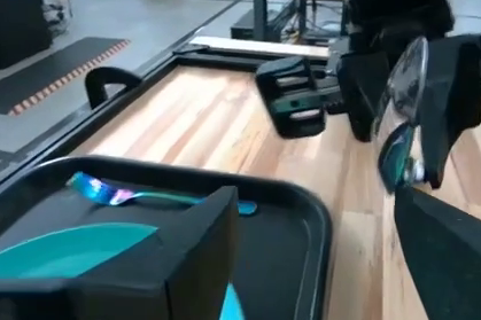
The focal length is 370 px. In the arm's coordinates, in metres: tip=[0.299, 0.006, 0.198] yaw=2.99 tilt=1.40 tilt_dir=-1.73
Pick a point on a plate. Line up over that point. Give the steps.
Plate: pixel (56, 256)
Where the gripper would land: below the image
Offset right in the image ≈ -0.208 m
Offset up in the image ≈ 0.142 m
Image right, in the arm's axes = (cos(yaw), sin(yaw)) = (cos(2.99), sin(2.99)) = (-0.989, 0.151)
Image up, in the arm's axes = (-sin(yaw), cos(yaw)) = (-0.151, -0.989)
Move = offset right × image right + offset up × image up = -0.208 × (-0.989, 0.151) + 0.142 × (-0.151, -0.989) = (0.184, -0.172) m
Target = tip + move = (0.299, 0.006) + (0.184, -0.172) = (0.483, -0.166) m
Length of the move = √(0.184² + (-0.172)²) = 0.252 m
Already lined up (within 0.02 m)? 0.252 ≥ 0.02, so no
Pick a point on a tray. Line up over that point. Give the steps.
Tray: pixel (280, 267)
Where the gripper would land: below the image
Offset right in the image ≈ -0.014 m
Offset up in the image ≈ 0.155 m
Image right, in the arm's axes = (cos(yaw), sin(yaw)) = (cos(2.99), sin(2.99)) = (-0.989, 0.151)
Image up, in the arm's axes = (-sin(yaw), cos(yaw)) = (-0.151, -0.989)
Move = offset right × image right + offset up × image up = -0.014 × (-0.989, 0.151) + 0.155 × (-0.151, -0.989) = (-0.010, -0.155) m
Target = tip + move = (0.299, 0.006) + (-0.010, -0.155) = (0.289, -0.149) m
Length of the move = √((-0.010)² + (-0.155)²) = 0.155 m
Already lined up (within 0.02 m)? 0.155 ≥ 0.02, so no
